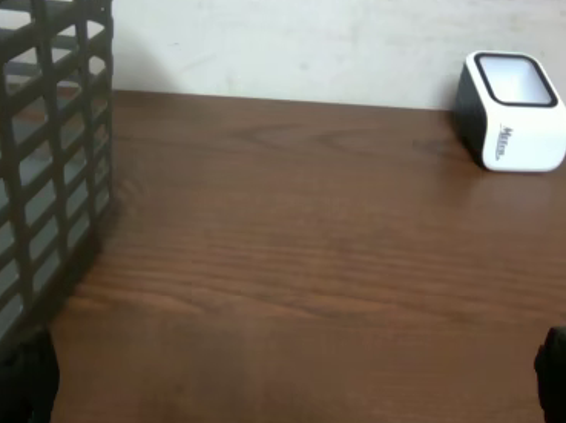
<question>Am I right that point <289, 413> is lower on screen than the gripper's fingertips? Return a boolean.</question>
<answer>true</answer>
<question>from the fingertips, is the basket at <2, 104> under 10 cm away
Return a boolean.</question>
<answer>false</answer>
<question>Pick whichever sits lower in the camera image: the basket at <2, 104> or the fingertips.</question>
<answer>the fingertips</answer>
